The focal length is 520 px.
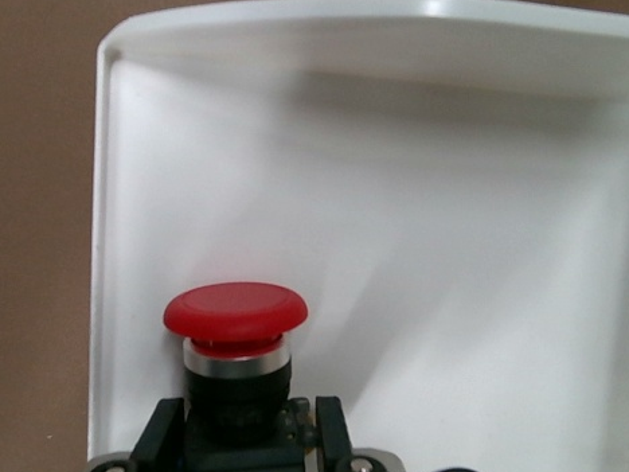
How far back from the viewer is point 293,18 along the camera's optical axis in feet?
0.377

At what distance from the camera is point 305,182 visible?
0.171 meters

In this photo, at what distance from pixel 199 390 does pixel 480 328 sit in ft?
0.339

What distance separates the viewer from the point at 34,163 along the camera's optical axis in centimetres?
27.4

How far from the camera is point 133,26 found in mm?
142

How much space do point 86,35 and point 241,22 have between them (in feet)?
0.606

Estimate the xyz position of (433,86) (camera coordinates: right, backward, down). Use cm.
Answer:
(3.8, -16.7, -4.7)

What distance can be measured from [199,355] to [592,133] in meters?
0.152

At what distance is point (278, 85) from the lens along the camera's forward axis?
163mm

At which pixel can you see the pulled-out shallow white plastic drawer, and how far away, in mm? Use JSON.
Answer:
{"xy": [414, 179], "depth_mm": 178}

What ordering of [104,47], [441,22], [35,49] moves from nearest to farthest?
[441,22] → [104,47] → [35,49]

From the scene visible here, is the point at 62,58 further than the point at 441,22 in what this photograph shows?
Yes

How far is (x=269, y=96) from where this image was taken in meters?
0.163

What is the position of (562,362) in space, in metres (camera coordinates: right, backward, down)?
(0.091, -0.196, 0.047)

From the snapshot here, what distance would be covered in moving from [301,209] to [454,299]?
0.064 meters

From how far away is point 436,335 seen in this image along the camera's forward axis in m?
0.186

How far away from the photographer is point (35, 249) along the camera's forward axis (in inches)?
11.00

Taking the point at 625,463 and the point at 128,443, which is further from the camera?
the point at 625,463
